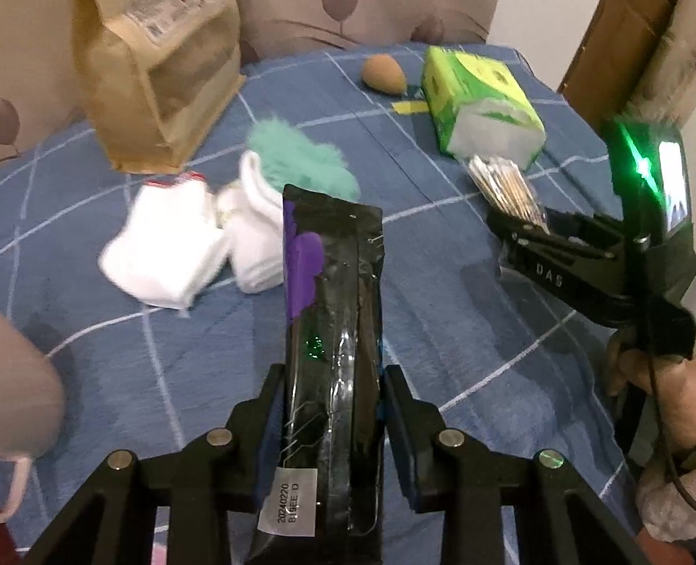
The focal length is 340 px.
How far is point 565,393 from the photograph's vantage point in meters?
0.179

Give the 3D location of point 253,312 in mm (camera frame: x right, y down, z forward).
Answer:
(-54, 17, 187)

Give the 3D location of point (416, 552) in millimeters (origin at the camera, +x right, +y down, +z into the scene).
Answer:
(36, 136, 129)

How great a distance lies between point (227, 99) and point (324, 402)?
30.6 centimetres

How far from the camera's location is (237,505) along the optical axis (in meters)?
0.060

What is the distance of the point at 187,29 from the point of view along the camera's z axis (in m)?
0.186

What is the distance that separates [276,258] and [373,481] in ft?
0.411

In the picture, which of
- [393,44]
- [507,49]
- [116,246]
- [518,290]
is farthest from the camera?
[507,49]

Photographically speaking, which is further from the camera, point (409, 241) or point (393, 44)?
point (393, 44)

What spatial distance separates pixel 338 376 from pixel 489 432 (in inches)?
4.55

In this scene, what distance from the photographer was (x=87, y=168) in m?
0.233

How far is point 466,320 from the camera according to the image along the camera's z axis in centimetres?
20.0

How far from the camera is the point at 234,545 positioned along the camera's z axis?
4.80 inches

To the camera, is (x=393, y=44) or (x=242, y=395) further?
(x=393, y=44)

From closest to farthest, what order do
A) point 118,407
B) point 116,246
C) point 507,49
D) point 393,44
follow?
point 118,407, point 116,246, point 393,44, point 507,49

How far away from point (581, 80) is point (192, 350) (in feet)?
3.481

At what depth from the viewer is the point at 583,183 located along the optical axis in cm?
28.5

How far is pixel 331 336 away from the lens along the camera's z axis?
4.35 inches

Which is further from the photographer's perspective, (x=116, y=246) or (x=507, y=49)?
(x=507, y=49)

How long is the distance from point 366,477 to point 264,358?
10.0 centimetres

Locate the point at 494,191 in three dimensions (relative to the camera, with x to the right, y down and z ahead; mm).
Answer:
(113, -69, 235)

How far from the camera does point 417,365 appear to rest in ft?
0.599
